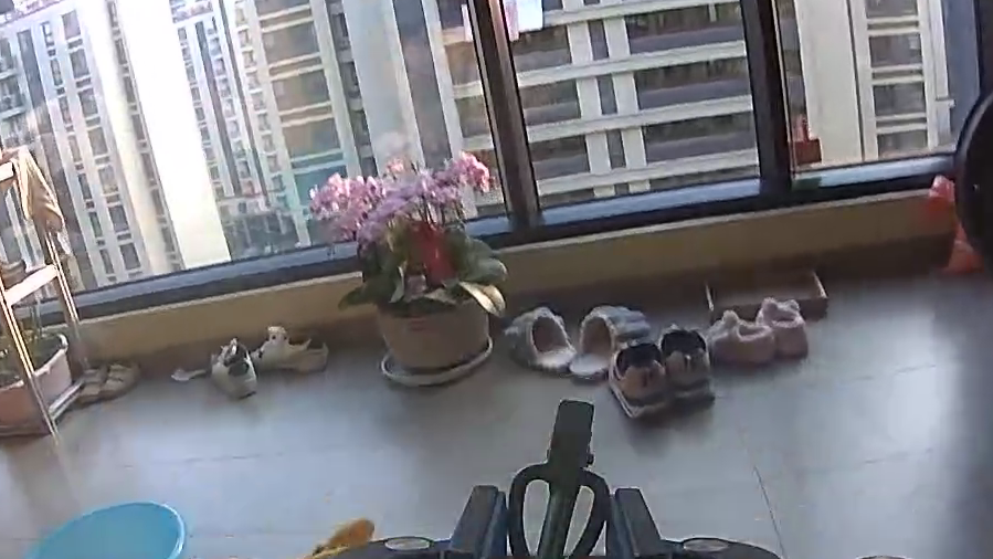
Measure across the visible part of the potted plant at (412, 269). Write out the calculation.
Actual size ≈ 48.6 cm
Opposite edges: (396, 163), (428, 370)
Size in pixels = sqrt((428 - 396)^2 + (370 - 163)^2) = 209 px
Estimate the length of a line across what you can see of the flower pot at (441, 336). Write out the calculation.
Actual size ≈ 23.9 cm
Opposite edges: (386, 343), (488, 331)
Size in pixels = sqrt((488 - 386)^2 + (343 - 331)^2) = 103 px
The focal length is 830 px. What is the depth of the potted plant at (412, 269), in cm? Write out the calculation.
Depth = focal length * actual size / size in pixels = 830 * 48.6 / 209 = 193.0 cm
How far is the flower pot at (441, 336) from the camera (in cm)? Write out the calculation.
Depth = focal length * actual size / size in pixels = 830 * 23.9 / 103 = 192.6 cm
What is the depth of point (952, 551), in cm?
105.5
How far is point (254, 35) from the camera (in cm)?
199.4
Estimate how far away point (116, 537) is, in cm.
130.8
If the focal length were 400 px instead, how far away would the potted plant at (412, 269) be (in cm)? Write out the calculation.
Depth = focal length * actual size / size in pixels = 400 * 48.6 / 209 = 93.0 cm
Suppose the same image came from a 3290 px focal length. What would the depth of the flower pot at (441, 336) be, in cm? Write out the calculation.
Depth = focal length * actual size / size in pixels = 3290 * 23.9 / 103 = 763.4 cm
